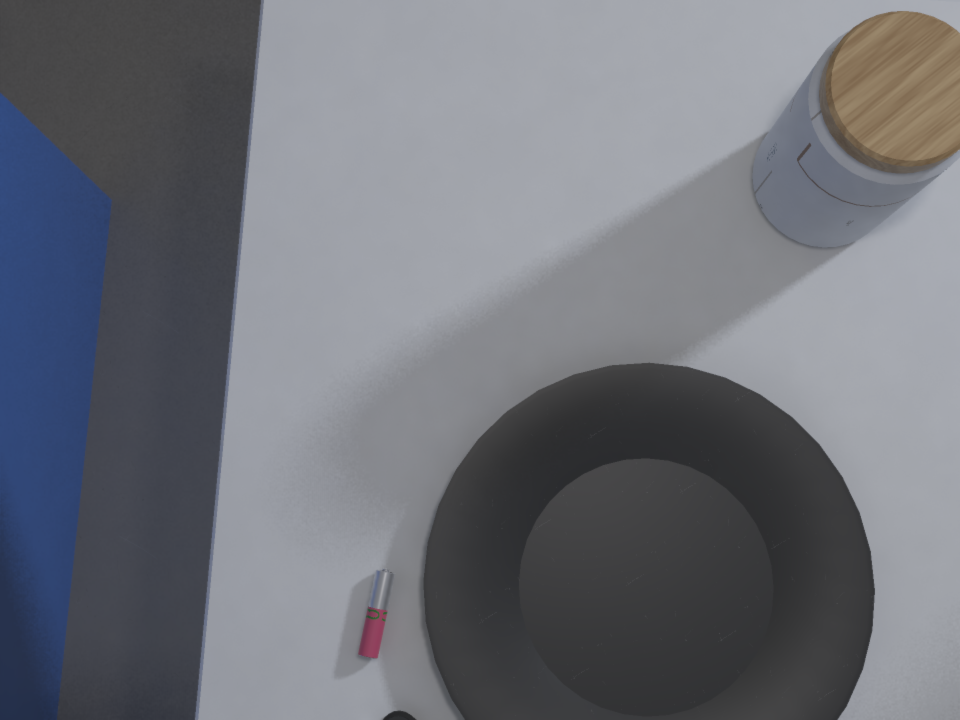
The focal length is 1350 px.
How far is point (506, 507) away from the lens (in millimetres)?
699

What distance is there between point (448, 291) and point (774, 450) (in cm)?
19.0

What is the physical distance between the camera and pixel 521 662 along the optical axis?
0.69 m

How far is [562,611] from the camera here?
697mm

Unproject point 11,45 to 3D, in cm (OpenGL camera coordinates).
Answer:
(-48.3, 32.4, -139.7)

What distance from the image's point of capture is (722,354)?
72.0 centimetres

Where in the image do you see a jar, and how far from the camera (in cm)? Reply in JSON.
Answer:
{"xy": [863, 130], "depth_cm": 58.2}

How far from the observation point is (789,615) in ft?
2.28

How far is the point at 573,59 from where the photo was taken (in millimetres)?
743

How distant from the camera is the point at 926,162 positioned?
58.2 centimetres

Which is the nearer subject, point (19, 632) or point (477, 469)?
point (477, 469)

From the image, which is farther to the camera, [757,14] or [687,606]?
[757,14]

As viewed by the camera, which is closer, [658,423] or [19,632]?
[658,423]

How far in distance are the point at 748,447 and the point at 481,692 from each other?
0.19 metres

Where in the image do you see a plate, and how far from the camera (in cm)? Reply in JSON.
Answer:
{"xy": [648, 558], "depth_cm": 70.1}

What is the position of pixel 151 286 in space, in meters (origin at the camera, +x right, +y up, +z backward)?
(-0.330, 0.074, -1.361)

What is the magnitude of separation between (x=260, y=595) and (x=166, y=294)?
71.3 centimetres

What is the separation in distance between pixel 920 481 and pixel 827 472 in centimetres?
5.5

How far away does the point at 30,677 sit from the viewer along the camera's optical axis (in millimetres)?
1215
